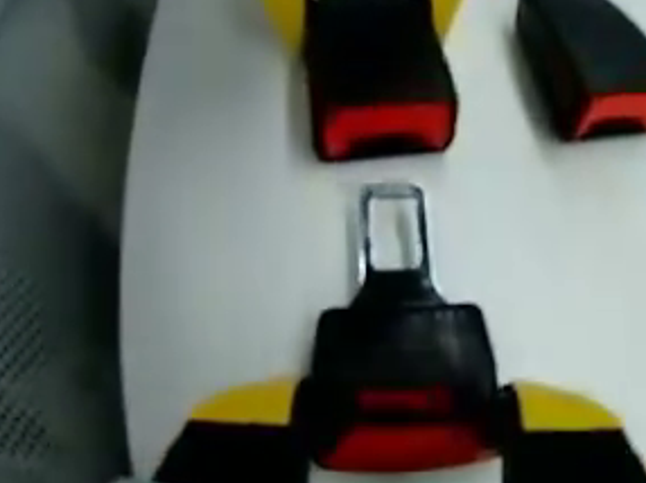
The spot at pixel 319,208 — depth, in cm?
16.6 cm
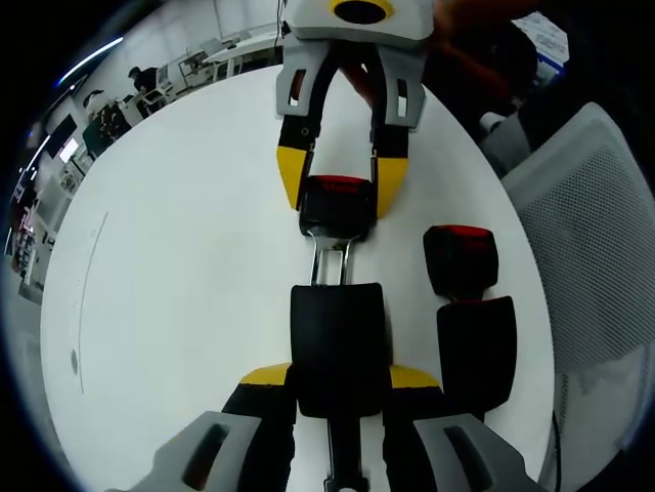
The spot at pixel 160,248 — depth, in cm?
16.5 cm
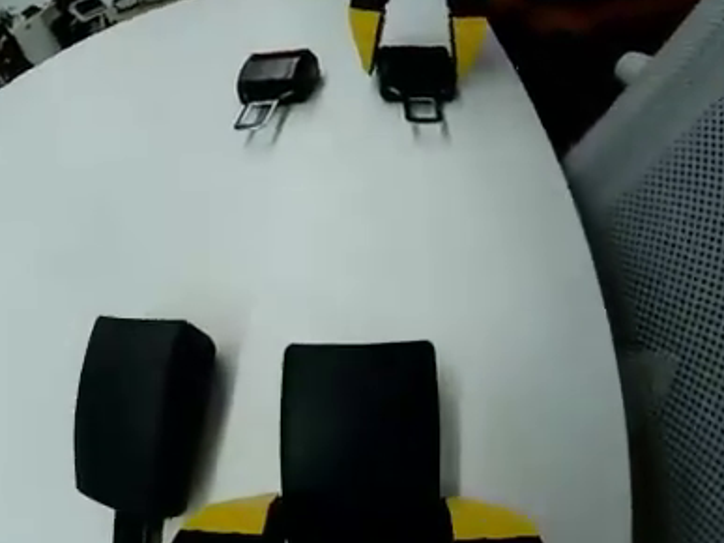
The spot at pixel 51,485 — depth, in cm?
12.6 cm
